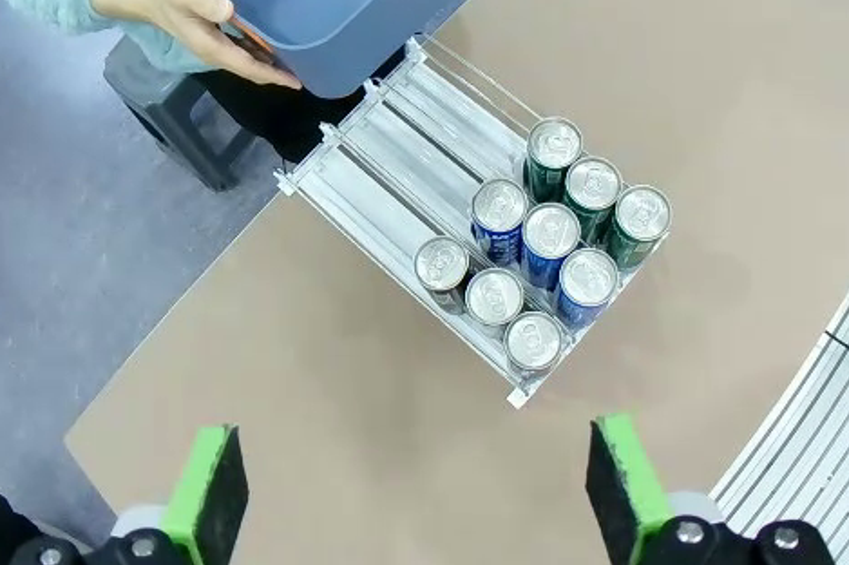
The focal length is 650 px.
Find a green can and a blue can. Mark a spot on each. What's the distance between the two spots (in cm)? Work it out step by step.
Green can: at (553, 142), depth: about 59.1 cm
Blue can: at (500, 201), depth: about 58.1 cm
Offset in the image plane: about 7.6 cm
Depth offset = 59.1 - 58.1 = 1.0 cm
Total distance = sqrt(offset in the image plane^2 + depth offset^2) = sqrt(7.6^2 + 1.0^2) = 7.7 cm
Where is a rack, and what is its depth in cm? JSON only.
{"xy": [391, 178], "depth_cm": 75.0}
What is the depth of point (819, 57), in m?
0.722
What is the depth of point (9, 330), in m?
1.712
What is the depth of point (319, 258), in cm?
74.0
